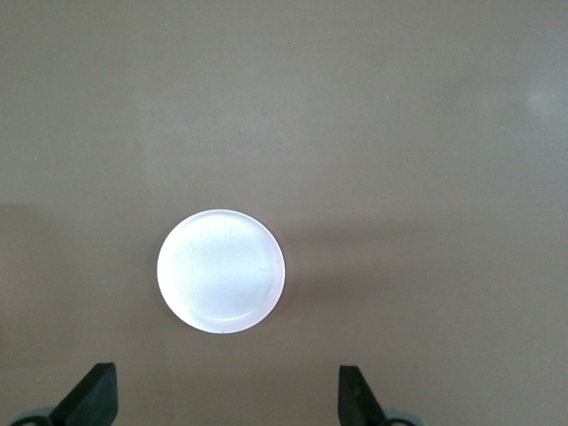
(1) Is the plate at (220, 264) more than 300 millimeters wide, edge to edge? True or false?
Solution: false
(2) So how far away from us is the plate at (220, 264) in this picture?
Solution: 563 millimeters
